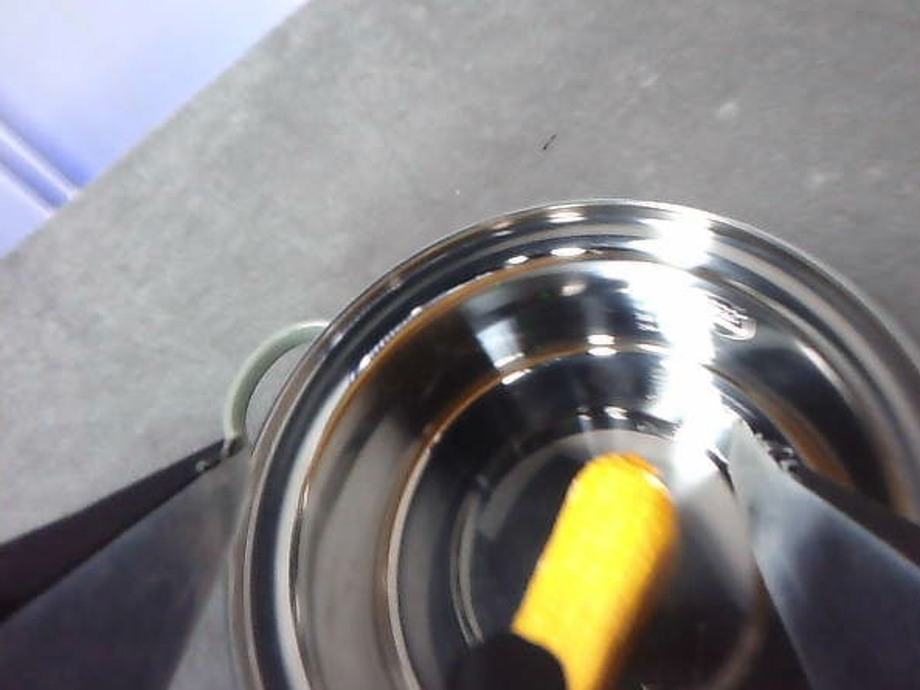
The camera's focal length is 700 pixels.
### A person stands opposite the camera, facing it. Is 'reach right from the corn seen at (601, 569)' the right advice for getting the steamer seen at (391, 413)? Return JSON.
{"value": "yes"}

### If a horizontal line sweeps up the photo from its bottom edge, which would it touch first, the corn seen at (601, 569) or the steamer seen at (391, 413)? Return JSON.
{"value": "the corn"}

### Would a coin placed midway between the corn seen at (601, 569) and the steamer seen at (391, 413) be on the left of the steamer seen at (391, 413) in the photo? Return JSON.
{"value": "no"}

